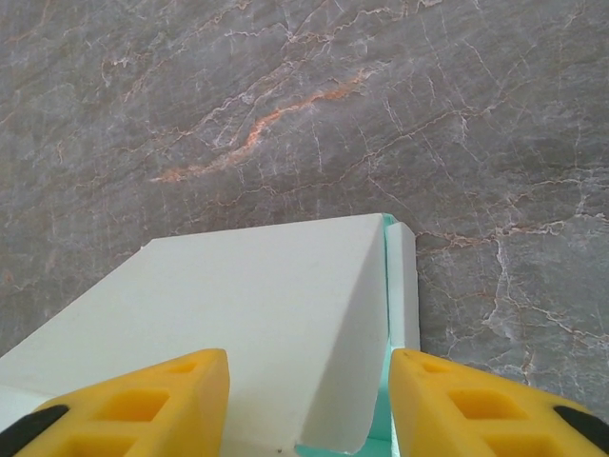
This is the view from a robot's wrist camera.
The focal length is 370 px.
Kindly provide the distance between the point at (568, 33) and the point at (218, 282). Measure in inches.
Between the point at (568, 33) and the point at (218, 282), the distance is 8 inches.
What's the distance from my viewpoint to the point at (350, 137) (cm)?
The estimated depth of the point at (350, 137) from the camera is 21 centimetres.
